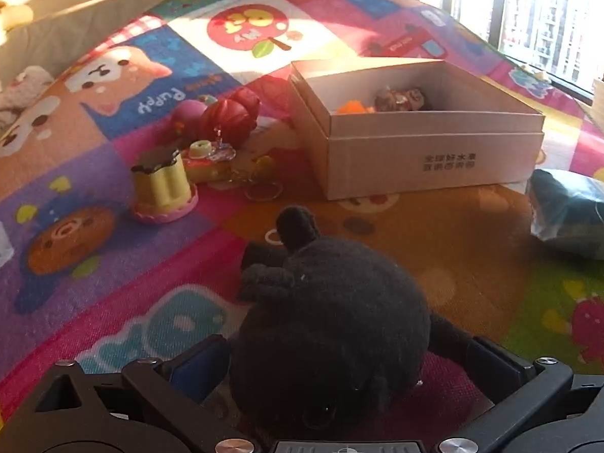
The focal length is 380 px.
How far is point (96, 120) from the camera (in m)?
0.33
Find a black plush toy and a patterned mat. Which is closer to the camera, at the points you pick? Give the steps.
Black plush toy: pixel (329, 317), depth ≈ 11.7 cm
Patterned mat: pixel (91, 235), depth ≈ 24.2 cm
Comparison: 11.7 < 24.2
Answer: black plush toy
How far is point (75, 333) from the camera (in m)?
0.17
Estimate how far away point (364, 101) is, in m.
0.43
